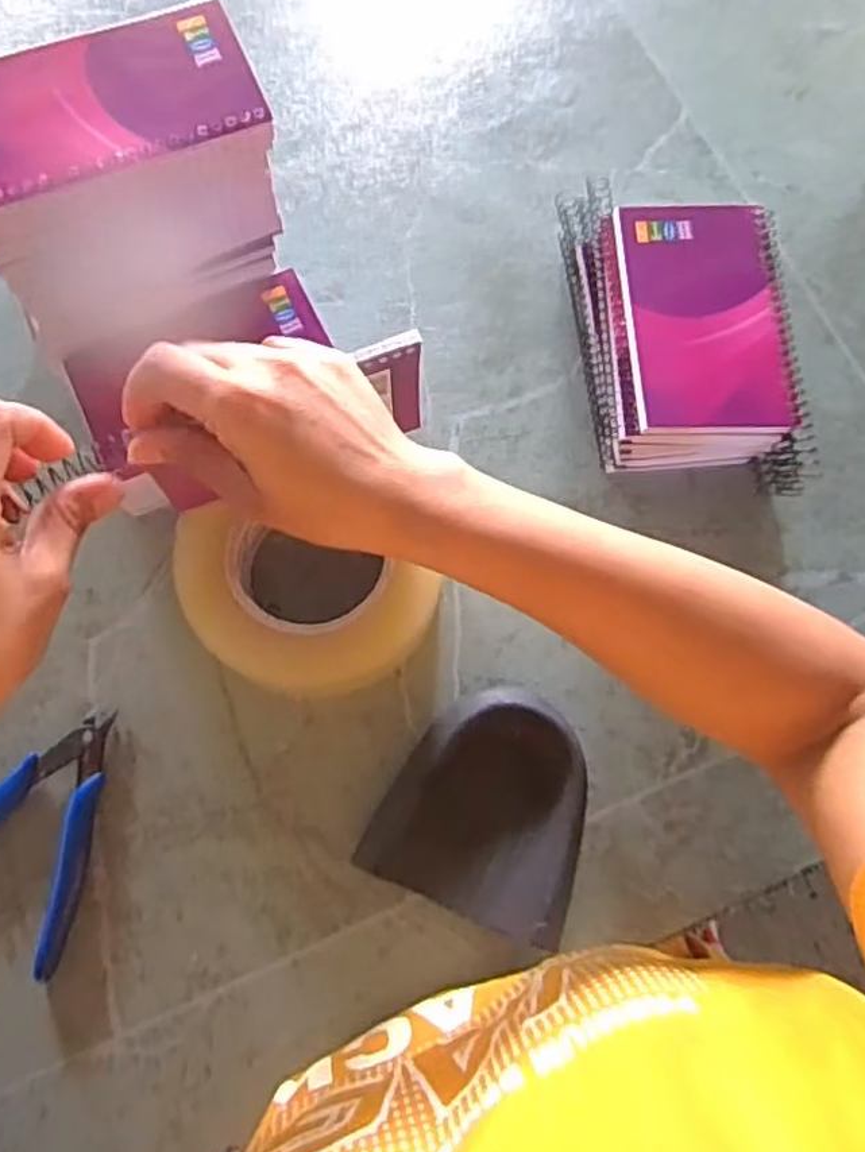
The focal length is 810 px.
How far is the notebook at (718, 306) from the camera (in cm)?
41.9
